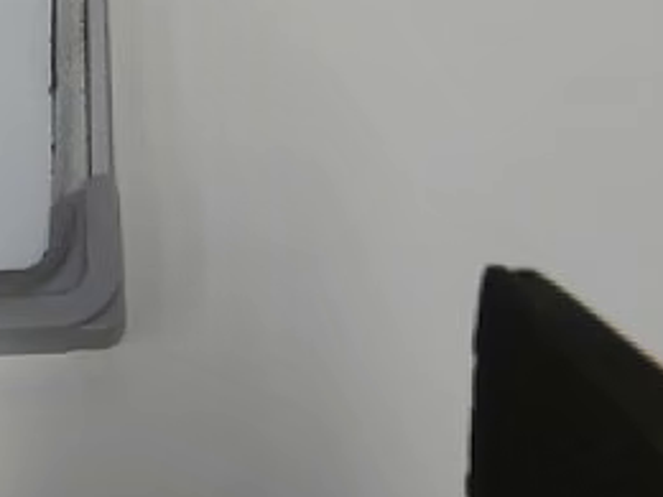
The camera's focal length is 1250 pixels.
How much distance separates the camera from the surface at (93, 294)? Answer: 0.335 m.
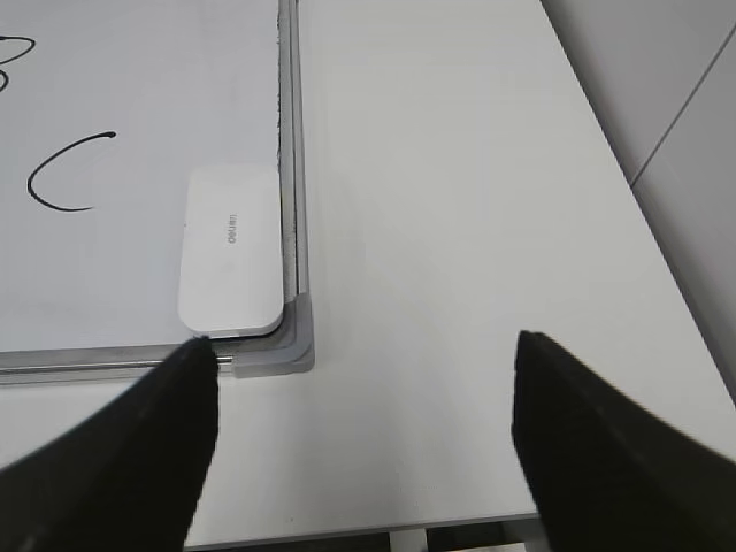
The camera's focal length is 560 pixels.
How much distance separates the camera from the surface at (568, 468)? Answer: 0.094 m.
